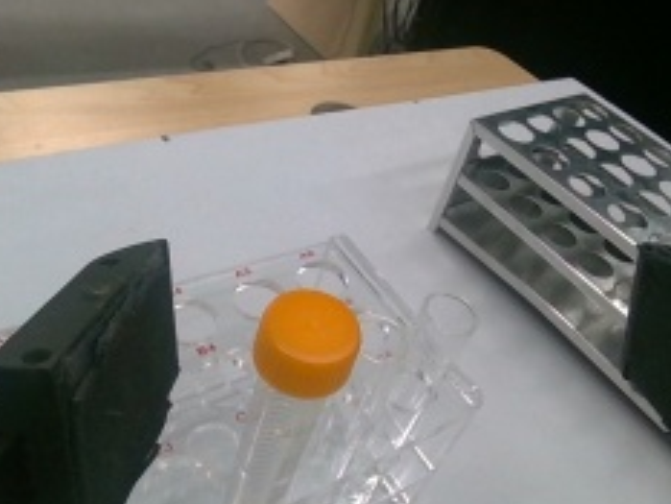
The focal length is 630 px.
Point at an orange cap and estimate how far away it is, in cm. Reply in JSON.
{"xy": [309, 335], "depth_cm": 12.4}
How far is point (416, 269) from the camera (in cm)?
33.5
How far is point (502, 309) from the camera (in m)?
0.327
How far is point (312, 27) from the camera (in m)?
2.038
